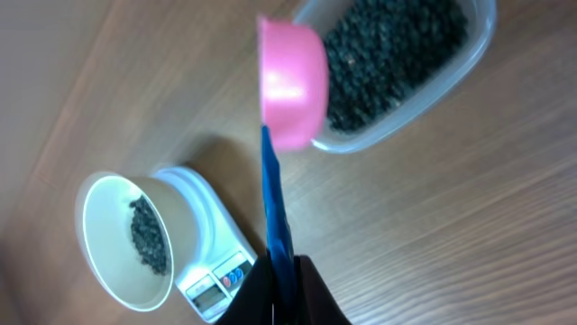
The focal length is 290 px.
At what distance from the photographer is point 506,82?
9.46 inches

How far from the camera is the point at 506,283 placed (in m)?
0.26

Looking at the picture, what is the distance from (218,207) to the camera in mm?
378

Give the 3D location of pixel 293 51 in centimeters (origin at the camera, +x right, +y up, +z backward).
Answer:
(0.5, 7.1, -18.8)

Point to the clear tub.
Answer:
[477,45]

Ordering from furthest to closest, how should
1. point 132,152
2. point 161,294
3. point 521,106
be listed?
point 132,152 > point 161,294 > point 521,106

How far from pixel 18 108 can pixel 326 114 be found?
1.818ft

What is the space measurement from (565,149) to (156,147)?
0.47m

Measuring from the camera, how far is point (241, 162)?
0.38 m

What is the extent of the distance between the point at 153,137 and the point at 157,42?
0.449 ft

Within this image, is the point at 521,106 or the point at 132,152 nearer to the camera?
the point at 521,106

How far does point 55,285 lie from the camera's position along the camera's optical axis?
2.220 feet

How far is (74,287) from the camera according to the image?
0.64m

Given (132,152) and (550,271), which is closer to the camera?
(550,271)

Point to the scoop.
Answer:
(293, 81)

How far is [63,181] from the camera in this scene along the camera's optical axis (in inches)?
23.18

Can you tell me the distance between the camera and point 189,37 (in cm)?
38.3

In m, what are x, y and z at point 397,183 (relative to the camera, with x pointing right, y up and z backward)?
(0.112, -0.022, -0.293)

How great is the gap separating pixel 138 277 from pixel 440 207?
15.26 inches
